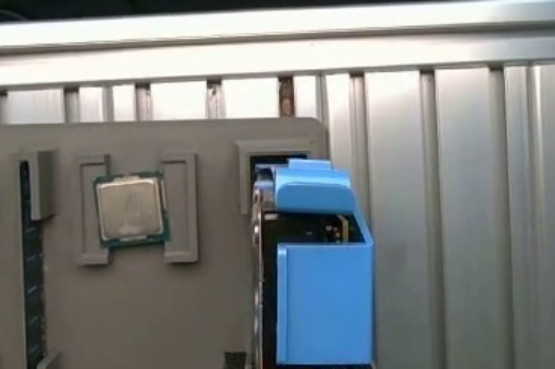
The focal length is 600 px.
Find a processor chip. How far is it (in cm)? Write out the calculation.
Pixel: (131, 205)
Edge pixels: (127, 174), (135, 245)
Span in the image = √((135 - 127)² + (245 - 174)²) = 71 px
Actual span ≈ 3.7 cm
Depth = focal length × actual span / span in the image = 600 × 3.7 / 71 = 31.3 cm
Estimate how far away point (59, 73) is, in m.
0.332
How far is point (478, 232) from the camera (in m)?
0.340
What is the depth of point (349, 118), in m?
0.336
